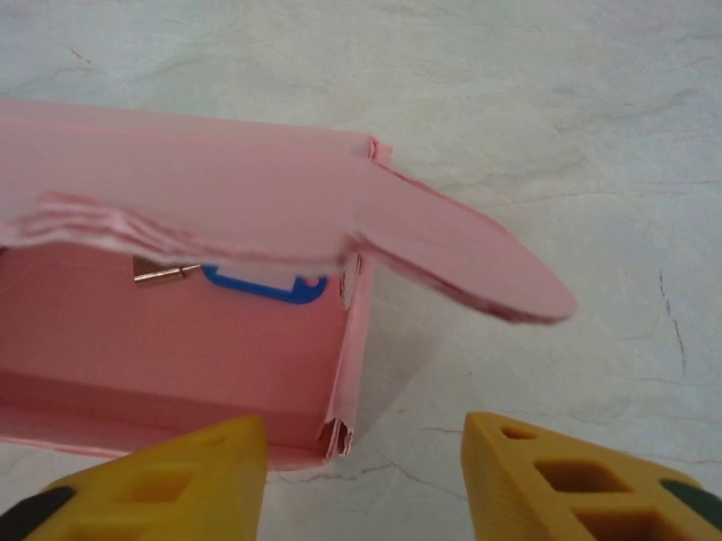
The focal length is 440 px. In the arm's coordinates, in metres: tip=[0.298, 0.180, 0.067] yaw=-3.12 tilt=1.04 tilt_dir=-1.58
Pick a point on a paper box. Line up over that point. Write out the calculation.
Paper box: pixel (114, 365)
Where the gripper would land: (355, 479)
Error right in the image: about -0.085 m
Error up in the image: about 0.037 m
Image right, in the arm's axes = (cos(yaw), sin(yaw)) = (cos(-3.12), sin(-3.12)) = (-1.000, -0.022)
Image up, in the arm's axes = (-sin(yaw), cos(yaw)) = (0.022, -1.000)
Move = error right * image right + error up * image up = -0.085 * (-1.000, -0.022) + 0.037 * (0.022, -1.000) = (0.086, -0.035) m
New position = tip + move = (0.298, 0.180) + (0.086, -0.035) = (0.384, 0.145) m
Length of the move = sqrt(0.086^2 + (-0.035)^2) = 0.093 m
Lined up to begin with (within 0.02 m)? 0.093 >= 0.02, so no
